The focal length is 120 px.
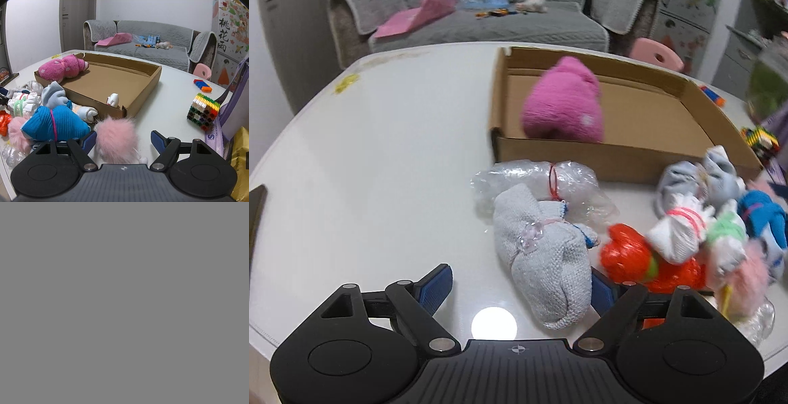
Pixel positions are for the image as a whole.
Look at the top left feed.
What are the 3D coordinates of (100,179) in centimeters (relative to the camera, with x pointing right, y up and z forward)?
(-1.1, -3.5, 4.7)

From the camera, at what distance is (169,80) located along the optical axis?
0.352 meters

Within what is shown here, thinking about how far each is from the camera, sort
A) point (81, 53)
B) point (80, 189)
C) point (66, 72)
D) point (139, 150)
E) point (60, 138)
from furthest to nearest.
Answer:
point (81, 53), point (66, 72), point (139, 150), point (60, 138), point (80, 189)

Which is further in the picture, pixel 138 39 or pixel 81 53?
pixel 138 39

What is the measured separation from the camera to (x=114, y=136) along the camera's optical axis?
12.0 centimetres

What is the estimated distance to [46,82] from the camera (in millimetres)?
244

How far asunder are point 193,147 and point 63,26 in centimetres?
209.0

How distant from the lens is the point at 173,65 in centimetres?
98.5

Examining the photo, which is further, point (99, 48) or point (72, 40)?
point (72, 40)

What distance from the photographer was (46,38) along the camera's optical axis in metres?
1.153

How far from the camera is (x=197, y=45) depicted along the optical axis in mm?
786

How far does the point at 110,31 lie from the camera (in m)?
1.475

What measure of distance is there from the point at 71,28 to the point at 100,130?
2098 millimetres

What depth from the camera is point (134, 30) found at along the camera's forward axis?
58.31 inches

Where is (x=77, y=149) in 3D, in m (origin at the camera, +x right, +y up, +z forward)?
(-0.034, -0.031, 0.074)

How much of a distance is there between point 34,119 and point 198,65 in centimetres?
91.8

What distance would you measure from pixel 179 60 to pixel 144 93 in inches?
37.82
